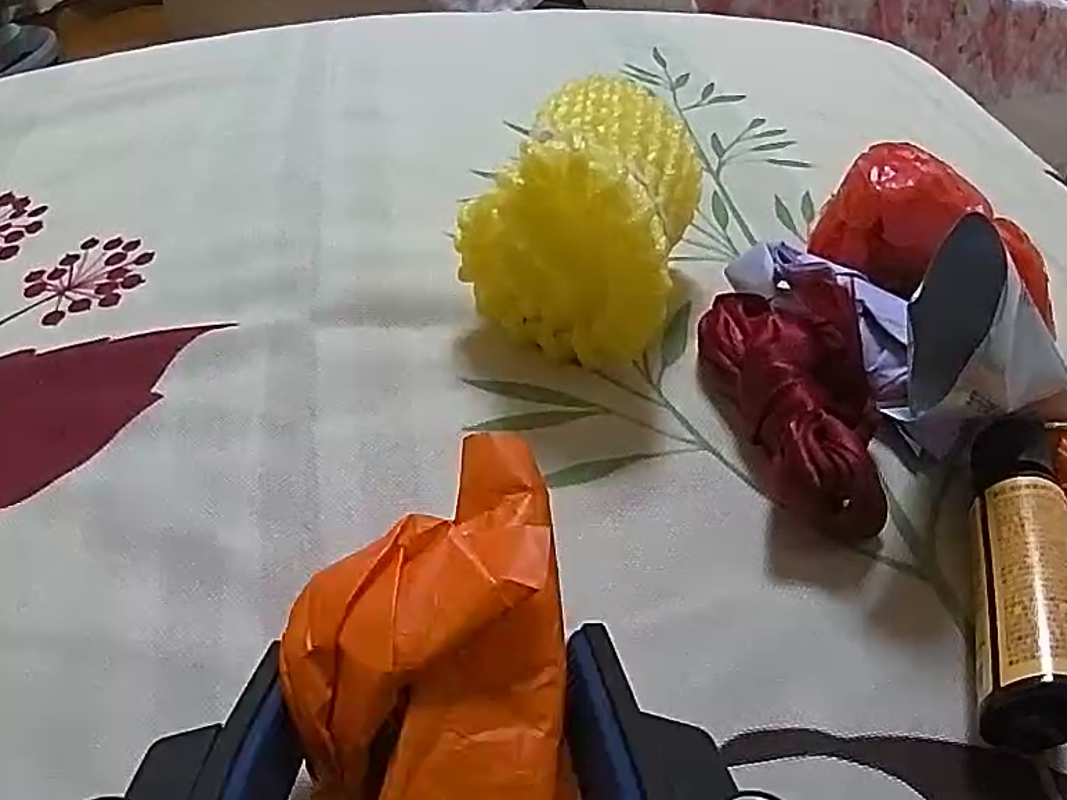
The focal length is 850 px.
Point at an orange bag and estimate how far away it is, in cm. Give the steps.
Position in the image: (419, 659)
Edges: (286, 698), (564, 675)
Size in the image = √((564 - 286)² + (698 - 675)²) = 279 px
Physical size ≈ 3.5 cm
Depth = focal length · physical size / size in the image = 850 · 3.5 / 279 = 10.7 cm
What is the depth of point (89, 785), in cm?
12.7
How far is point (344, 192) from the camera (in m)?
0.254
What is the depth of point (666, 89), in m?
0.312
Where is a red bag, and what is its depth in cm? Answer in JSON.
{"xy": [903, 198], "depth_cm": 18.2}
